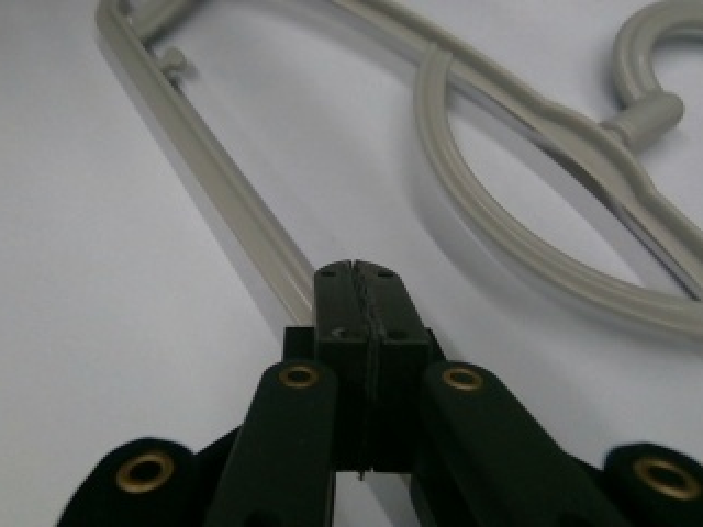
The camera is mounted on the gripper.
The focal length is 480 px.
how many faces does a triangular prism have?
five faces
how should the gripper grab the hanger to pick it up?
pinch one of its thin arms
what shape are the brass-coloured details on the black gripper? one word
rings
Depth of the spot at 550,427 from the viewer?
about 12.1 centimetres
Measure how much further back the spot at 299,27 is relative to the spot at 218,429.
about 8.2 centimetres
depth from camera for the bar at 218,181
about 15.1 centimetres
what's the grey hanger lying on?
a plain white surface
